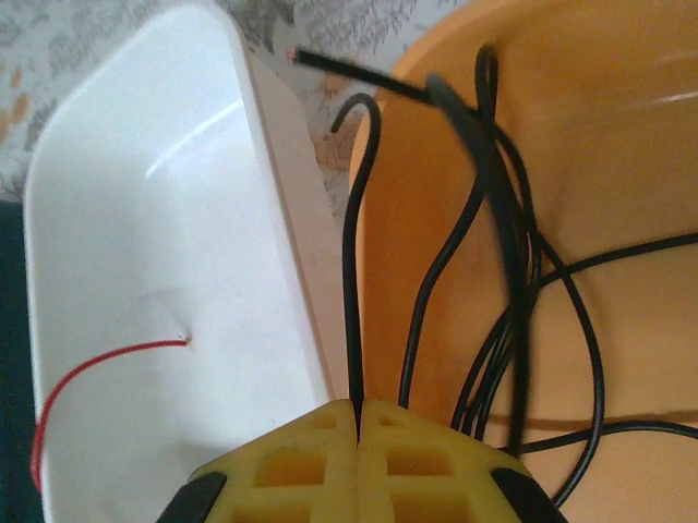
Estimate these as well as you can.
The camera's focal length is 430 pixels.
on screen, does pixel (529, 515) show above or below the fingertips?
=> below
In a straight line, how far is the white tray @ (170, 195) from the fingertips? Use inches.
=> 8.8 inches
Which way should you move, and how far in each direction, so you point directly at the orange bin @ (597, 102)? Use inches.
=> 3.5 inches to the right, 2.3 inches up
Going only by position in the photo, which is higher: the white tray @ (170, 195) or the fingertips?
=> the white tray @ (170, 195)
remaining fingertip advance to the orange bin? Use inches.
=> 3.7 inches
